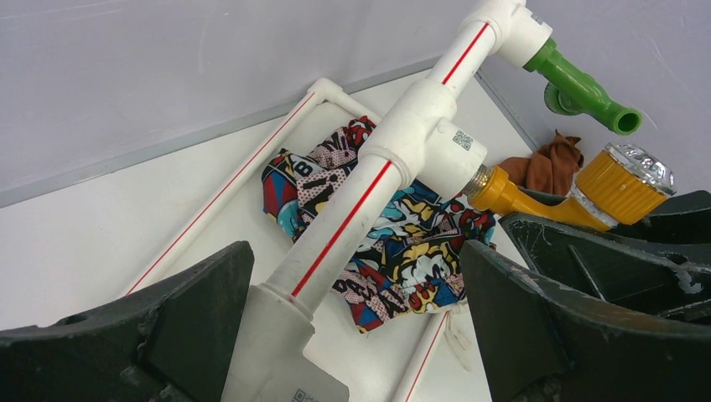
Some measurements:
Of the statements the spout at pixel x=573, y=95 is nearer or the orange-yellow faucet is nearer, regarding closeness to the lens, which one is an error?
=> the spout is nearer
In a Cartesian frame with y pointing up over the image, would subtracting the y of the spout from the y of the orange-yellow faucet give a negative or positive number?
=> negative
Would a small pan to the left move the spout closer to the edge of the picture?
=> yes
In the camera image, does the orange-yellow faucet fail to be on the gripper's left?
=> yes
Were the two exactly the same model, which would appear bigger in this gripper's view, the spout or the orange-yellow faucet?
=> the orange-yellow faucet
